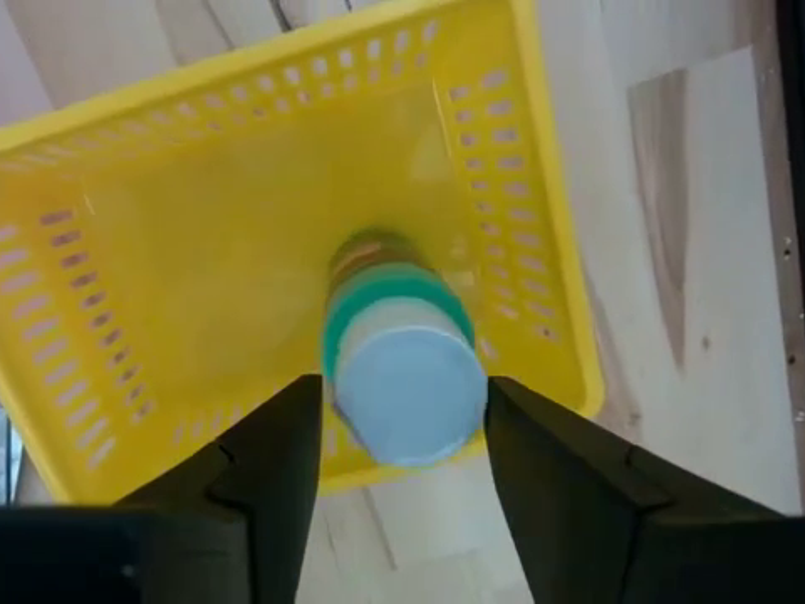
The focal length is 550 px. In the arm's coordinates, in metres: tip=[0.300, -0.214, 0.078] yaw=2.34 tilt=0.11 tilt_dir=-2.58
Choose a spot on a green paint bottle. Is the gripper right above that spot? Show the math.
Green paint bottle: pixel (393, 363)
Where the gripper would land: (406, 396)
Offset right in the image: about -0.004 m
Offset up in the image: about 0.011 m
Image right, in the arm's axes = (cos(yaw), sin(yaw)) = (cos(2.34), sin(2.34)) = (-0.696, 0.718)
Image up, in the arm's axes = (-sin(yaw), cos(yaw)) = (-0.718, -0.696)
Move = offset right * image right + offset up * image up = -0.004 * (-0.696, 0.718) + 0.011 * (-0.718, -0.696) = (-0.005, -0.011) m
Goal = tip + move = (0.300, -0.214) + (-0.005, -0.011) = (0.295, -0.225) m
Length of the move = sqrt((-0.005)^2 + (-0.011)^2) = 0.012 m
Lined up (within 0.02 m)? 0.012 < 0.02, so yes
